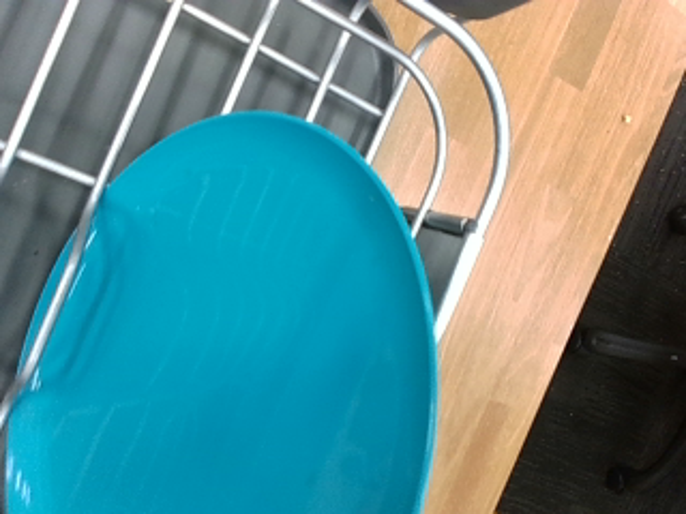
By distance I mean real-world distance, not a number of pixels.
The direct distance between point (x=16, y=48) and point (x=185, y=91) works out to 2.4 inches.
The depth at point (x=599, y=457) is 58.3 inches.
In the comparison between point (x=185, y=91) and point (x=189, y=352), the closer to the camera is point (x=189, y=352).
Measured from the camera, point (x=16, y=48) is 9.3 inches away.
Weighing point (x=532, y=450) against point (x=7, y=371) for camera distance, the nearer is point (x=7, y=371).
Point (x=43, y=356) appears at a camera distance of 9.4 inches.
